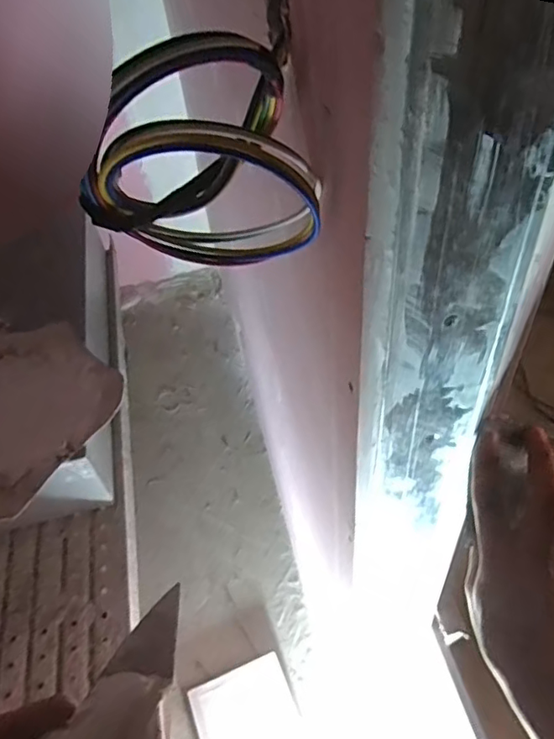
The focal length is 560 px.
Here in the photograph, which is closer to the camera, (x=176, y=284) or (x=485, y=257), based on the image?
(x=485, y=257)

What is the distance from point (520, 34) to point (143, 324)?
211.8cm

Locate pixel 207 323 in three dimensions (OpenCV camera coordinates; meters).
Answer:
(-0.263, -0.174, 2.118)

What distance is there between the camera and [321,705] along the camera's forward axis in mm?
1289

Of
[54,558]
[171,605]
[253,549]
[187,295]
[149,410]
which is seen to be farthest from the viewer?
[187,295]

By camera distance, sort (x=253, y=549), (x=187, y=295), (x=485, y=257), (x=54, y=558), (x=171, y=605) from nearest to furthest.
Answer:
(x=485, y=257) → (x=171, y=605) → (x=54, y=558) → (x=253, y=549) → (x=187, y=295)

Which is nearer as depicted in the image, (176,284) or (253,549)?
(253,549)

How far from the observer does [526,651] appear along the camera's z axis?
0.352 metres

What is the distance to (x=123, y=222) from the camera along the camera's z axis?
0.301 meters

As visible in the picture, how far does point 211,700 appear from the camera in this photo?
129.3 cm

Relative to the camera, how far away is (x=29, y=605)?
115.1 cm

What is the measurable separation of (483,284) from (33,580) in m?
1.217

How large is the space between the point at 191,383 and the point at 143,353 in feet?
0.884

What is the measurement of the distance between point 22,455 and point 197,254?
0.969 m

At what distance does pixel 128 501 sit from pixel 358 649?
0.673 metres

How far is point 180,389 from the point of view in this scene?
1.967m

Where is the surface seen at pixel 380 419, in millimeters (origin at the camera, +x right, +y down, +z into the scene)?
(63, 31, 341)

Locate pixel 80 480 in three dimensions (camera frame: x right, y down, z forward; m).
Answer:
(-0.422, 0.238, 1.193)

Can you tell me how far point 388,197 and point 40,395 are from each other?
1168 mm

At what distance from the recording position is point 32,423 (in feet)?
3.902

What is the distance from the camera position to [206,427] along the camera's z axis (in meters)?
1.843

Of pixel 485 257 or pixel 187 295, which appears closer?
pixel 485 257

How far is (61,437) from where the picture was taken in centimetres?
117.3
